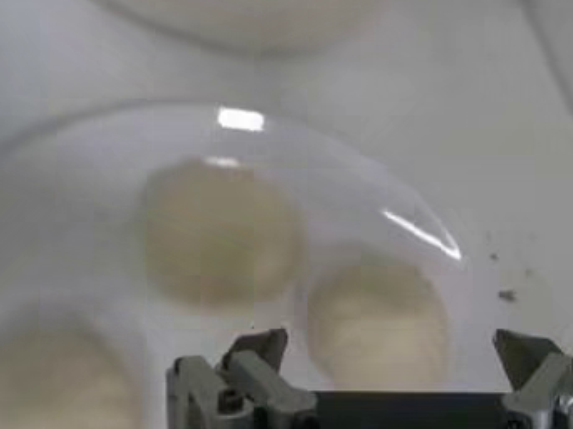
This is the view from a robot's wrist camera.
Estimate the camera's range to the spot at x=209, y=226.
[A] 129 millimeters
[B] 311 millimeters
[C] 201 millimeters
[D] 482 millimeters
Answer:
[B]
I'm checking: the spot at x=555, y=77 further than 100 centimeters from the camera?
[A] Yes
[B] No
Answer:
[B]
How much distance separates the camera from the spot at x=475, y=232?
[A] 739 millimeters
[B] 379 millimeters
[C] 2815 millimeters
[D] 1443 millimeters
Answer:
[B]
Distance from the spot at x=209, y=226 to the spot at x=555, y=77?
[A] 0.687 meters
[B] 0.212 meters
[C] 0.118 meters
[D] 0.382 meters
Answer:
[D]
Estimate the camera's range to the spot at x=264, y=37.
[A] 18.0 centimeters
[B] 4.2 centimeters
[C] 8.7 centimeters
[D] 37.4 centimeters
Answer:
[D]
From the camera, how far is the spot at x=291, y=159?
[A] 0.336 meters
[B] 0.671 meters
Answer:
[A]
